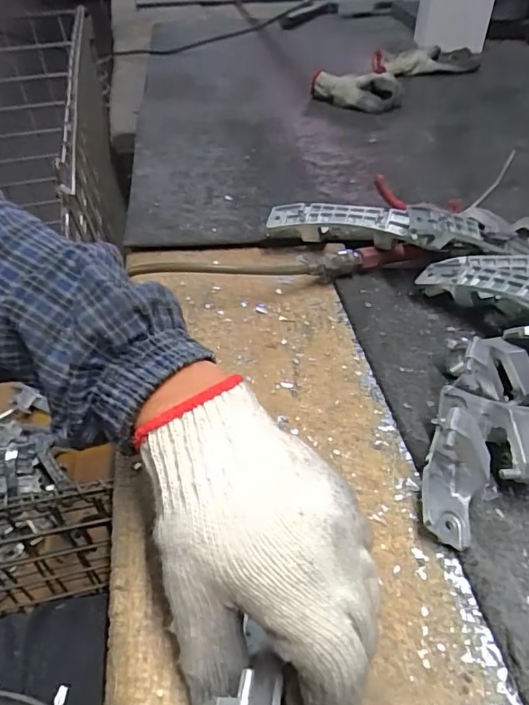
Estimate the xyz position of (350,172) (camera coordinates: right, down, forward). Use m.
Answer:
(0.116, -0.241, 0.683)

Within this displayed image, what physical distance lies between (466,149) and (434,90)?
9.80 inches

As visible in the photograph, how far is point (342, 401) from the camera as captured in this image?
1.265 ft

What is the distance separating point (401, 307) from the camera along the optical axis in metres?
0.47

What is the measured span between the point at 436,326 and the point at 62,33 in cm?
100.9

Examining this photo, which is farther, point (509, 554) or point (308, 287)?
point (308, 287)

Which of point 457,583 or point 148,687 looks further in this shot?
point 457,583

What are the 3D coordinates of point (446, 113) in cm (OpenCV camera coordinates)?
(29.4, -38.6, 82.6)

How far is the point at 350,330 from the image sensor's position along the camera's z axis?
0.45 meters

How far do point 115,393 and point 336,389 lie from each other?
19.5 centimetres

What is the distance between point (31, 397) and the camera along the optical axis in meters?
1.16

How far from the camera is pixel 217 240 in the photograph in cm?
54.8

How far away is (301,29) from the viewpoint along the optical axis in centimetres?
132.4

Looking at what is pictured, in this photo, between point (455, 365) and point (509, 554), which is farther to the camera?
point (455, 365)

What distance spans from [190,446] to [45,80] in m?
1.09

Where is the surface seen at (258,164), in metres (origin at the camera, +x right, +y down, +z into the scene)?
(-0.008, -0.253, 0.687)

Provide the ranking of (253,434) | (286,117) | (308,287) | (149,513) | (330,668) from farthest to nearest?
(286,117) → (308,287) → (149,513) → (253,434) → (330,668)

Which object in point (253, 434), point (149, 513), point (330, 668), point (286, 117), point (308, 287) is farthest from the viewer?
point (286, 117)

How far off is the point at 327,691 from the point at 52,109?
3.907 ft

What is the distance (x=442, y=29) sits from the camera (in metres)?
1.05

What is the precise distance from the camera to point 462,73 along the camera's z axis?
3.175ft

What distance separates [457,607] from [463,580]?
0.051 feet

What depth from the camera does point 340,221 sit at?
0.49m
